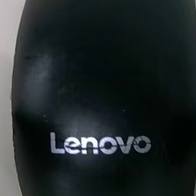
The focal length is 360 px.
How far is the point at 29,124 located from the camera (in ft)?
0.320

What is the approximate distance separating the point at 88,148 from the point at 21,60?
0.033 metres

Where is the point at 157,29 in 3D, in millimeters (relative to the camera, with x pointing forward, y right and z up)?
(105, 17, 20)

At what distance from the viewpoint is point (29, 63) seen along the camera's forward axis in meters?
0.102

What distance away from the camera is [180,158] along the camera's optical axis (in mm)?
96

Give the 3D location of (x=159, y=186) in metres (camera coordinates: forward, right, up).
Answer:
(0.094, 0.016, -0.023)

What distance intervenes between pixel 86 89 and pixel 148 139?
0.067ft

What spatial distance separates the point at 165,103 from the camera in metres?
0.096

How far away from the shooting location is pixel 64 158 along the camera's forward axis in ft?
0.307

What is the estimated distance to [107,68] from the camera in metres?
0.098

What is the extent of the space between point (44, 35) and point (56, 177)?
1.60 inches

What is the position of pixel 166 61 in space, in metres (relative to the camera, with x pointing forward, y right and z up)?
(0.101, 0.019, 0.010)

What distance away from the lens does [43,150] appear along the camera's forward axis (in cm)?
9.5

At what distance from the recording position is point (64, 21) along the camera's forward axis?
10.7 cm

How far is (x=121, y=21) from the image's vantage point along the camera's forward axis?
104mm

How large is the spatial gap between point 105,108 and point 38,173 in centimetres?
2.5
